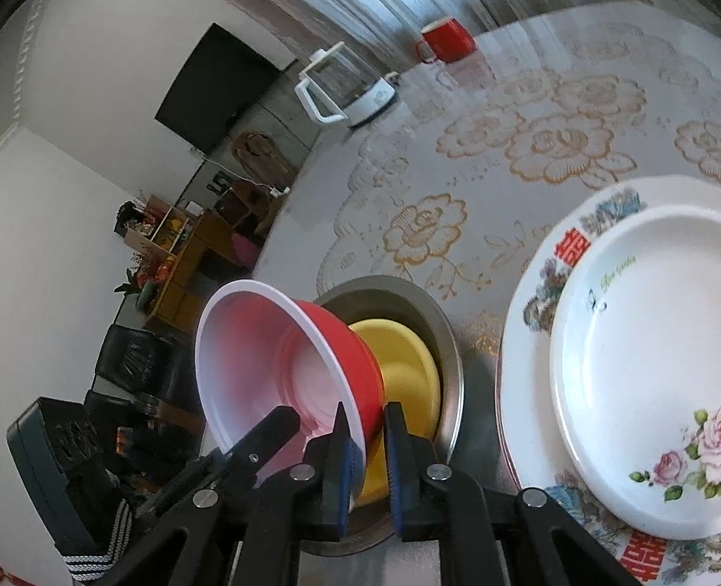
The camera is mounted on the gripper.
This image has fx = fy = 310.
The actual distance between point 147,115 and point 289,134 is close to 4.4 feet.
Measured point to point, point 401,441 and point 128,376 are 9.6 feet apart.
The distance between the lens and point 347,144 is 1.9 feet.
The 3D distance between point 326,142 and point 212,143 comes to 6.5 feet.
